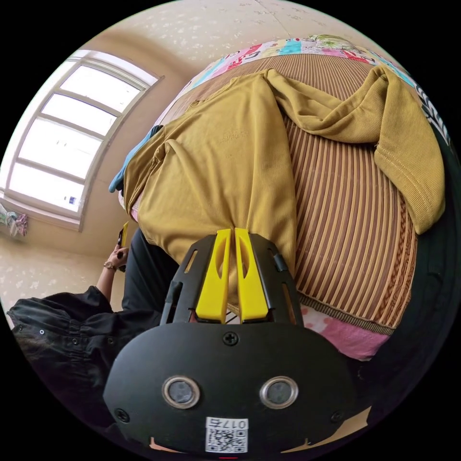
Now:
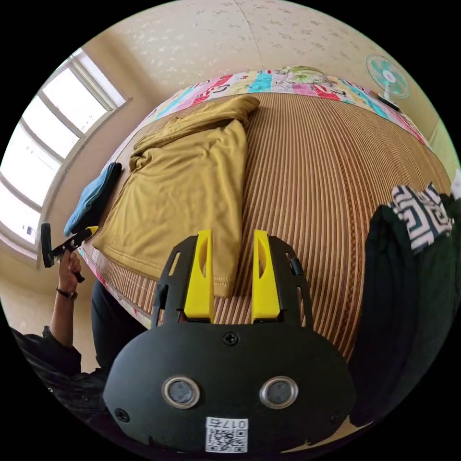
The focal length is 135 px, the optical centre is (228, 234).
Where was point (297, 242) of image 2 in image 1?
[339, 159]
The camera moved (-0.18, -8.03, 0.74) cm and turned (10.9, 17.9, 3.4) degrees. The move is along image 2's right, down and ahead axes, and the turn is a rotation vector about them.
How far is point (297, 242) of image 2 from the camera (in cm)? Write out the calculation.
Same point in image 1: (339, 159)
Lens distortion: too large to triangulate
Estimated depth ~ 15.8 cm
